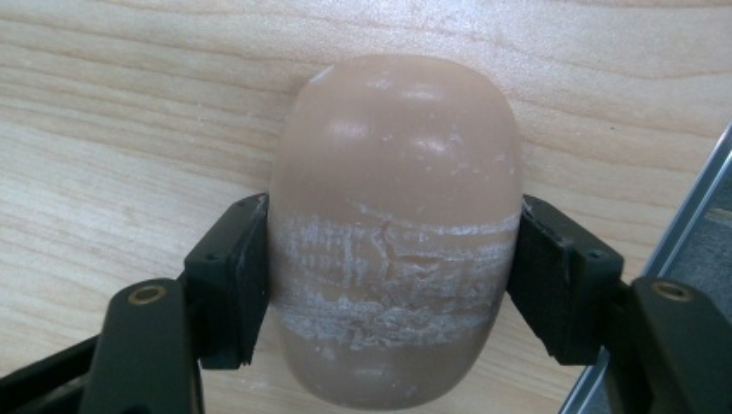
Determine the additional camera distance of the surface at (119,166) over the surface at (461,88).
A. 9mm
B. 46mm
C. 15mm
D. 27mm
D.

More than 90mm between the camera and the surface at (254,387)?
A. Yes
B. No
A.

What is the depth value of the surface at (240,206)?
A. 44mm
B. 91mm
B.

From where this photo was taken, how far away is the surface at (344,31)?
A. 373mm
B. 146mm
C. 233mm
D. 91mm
D.

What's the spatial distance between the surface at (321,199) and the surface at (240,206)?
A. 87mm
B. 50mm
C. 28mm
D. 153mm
C.

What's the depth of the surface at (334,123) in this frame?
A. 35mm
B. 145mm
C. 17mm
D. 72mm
D.

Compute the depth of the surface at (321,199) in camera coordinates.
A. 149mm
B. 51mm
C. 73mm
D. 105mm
C.

